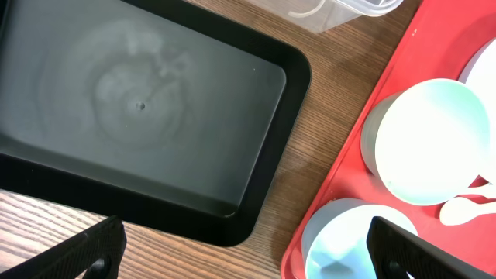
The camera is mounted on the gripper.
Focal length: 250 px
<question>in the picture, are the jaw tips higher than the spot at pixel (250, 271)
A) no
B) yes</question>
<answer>B</answer>
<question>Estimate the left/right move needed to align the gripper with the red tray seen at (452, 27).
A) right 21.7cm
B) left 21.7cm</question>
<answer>A</answer>
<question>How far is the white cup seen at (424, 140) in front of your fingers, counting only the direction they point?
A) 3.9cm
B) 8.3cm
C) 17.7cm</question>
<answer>C</answer>
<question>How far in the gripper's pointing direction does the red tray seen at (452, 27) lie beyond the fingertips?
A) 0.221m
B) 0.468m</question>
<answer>A</answer>
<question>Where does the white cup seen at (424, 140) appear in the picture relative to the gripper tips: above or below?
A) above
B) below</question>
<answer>A</answer>
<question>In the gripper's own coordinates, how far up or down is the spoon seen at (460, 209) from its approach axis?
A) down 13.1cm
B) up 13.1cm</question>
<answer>A</answer>
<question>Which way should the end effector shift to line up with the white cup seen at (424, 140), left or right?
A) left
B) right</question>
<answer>B</answer>
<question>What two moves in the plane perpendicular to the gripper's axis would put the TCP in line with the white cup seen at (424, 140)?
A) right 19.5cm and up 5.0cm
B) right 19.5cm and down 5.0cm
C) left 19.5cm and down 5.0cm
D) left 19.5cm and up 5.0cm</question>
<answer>B</answer>
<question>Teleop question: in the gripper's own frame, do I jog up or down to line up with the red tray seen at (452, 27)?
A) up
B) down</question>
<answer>A</answer>
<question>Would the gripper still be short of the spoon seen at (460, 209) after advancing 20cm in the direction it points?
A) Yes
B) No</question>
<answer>B</answer>
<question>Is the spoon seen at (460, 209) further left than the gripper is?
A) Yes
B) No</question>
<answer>B</answer>
